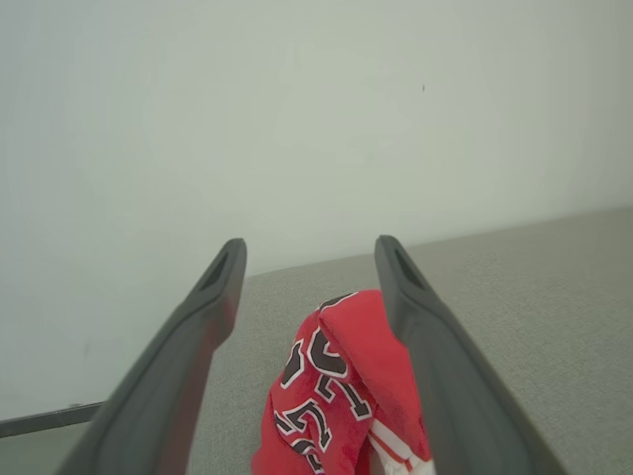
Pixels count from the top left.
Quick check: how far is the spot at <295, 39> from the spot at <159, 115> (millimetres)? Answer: approx. 180mm
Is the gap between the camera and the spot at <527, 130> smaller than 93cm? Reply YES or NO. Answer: YES
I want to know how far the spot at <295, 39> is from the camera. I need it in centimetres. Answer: approx. 36.2cm
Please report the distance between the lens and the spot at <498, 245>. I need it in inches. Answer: approx. 17.0in
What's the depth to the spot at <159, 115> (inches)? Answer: approx. 14.8in
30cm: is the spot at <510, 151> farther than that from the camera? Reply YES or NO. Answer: YES
